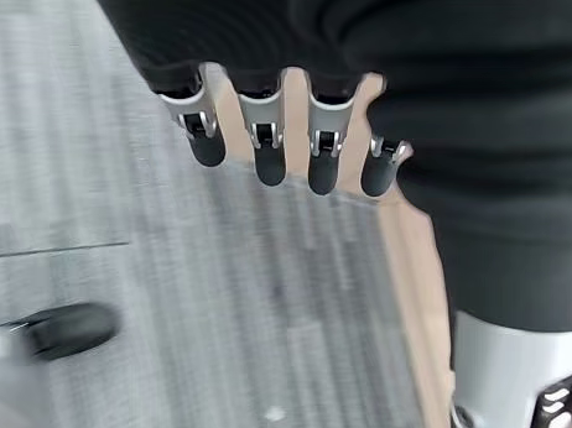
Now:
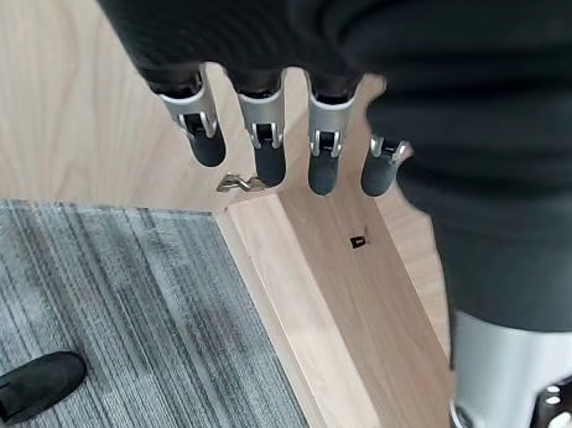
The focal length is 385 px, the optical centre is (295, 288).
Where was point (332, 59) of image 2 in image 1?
on the gripper
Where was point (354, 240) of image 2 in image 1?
hidden
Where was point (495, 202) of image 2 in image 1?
on the gripper
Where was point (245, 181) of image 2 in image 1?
hidden
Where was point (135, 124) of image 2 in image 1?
hidden
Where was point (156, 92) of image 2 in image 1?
on the gripper
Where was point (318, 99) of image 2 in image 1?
on the gripper
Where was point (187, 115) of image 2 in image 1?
on the gripper
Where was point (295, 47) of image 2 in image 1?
on the gripper
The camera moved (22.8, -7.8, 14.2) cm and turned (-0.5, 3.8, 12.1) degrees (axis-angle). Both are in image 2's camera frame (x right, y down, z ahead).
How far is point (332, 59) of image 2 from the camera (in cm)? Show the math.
In image 1: it moves with the camera, so can't triangulate
Depth by eye ≈ 7.0 cm
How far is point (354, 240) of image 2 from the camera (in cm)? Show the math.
In image 1: hidden, so can't triangulate
Depth by eye ≈ 75.3 cm
